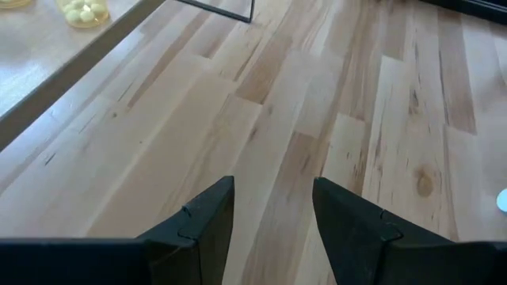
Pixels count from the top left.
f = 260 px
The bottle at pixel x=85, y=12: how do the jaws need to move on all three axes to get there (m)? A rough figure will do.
0.10 m left / 0.08 m up / 0.05 m forward.
